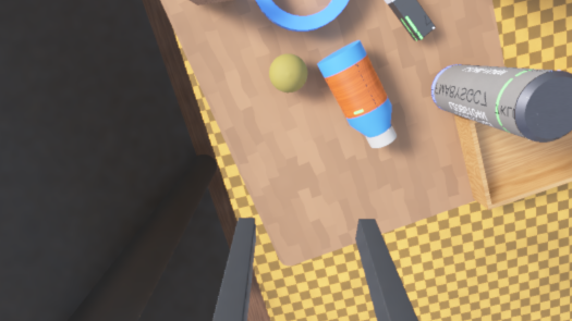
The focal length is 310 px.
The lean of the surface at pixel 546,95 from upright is 90°.
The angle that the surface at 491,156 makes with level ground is 0°.
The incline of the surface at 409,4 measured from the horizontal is 0°.
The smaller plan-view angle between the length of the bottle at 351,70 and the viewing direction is 26°.
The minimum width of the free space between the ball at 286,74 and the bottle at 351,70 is 1.1 centimetres.
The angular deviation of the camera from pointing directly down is 20°.
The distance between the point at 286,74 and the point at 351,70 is 6.3 centimetres.
